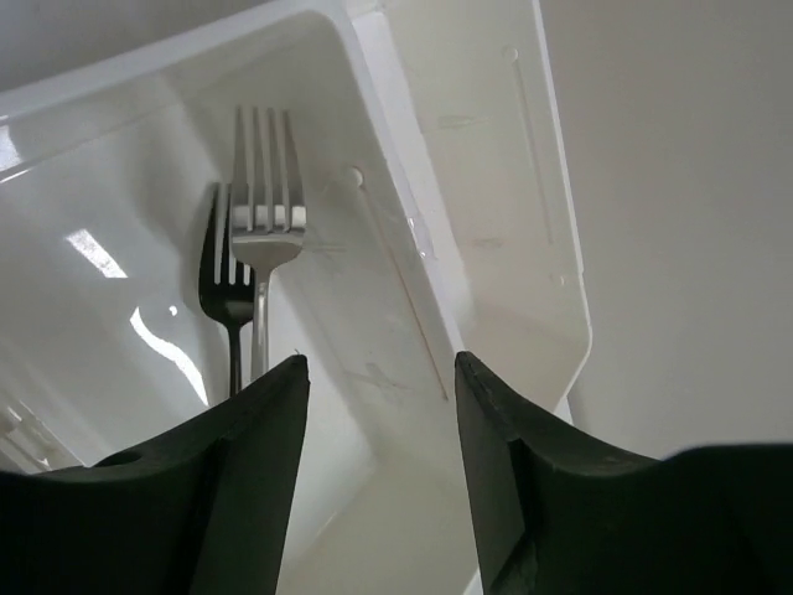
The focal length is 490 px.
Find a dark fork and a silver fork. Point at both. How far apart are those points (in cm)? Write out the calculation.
Dark fork: pixel (227, 290), depth ≈ 20.7 cm
Silver fork: pixel (268, 207), depth ≈ 19.1 cm
Gap across the image ≈ 3.9 cm
Depth gap = 20.7 - 19.1 = 1.6 cm
Total distance = √(gap across the image² + depth gap²) = √(3.9² + 1.6²) = 4.2 cm
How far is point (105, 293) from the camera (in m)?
0.187
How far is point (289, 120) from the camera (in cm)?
17.9
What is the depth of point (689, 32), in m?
0.296
